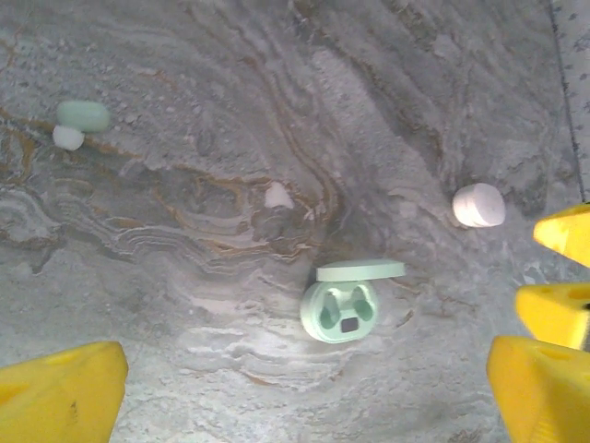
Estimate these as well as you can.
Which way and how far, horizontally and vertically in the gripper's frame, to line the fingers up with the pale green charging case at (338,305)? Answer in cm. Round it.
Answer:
Right by 2 cm, down by 8 cm
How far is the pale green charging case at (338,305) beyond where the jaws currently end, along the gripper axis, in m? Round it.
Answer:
0.12 m
